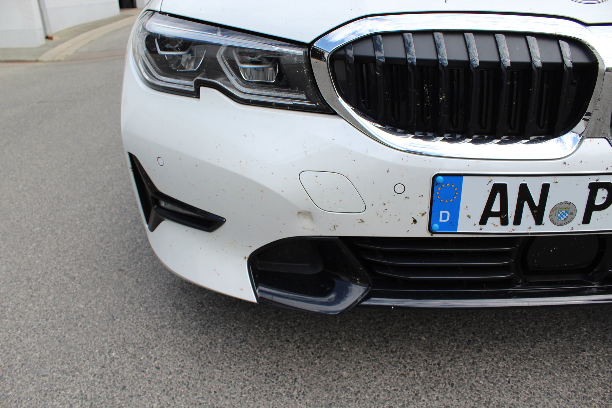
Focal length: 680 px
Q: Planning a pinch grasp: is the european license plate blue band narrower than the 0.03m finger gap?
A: no
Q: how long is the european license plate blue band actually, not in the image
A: 0.10m
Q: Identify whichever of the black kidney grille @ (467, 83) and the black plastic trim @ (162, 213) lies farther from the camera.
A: the black plastic trim
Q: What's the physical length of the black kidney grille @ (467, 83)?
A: 0.47m
